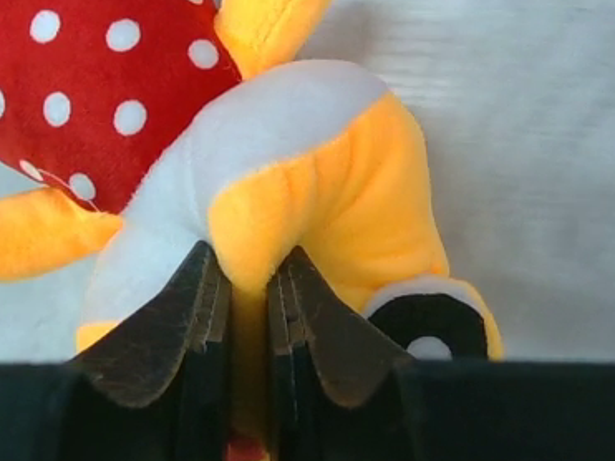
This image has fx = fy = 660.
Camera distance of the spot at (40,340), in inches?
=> 10.1 in
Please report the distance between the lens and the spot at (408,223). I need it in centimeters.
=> 14.9 cm
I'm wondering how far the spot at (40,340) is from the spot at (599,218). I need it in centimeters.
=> 20.8 cm
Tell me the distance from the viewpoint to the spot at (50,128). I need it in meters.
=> 0.150 m
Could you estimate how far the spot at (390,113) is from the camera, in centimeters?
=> 14.3 cm
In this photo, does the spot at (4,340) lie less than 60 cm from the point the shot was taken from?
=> yes
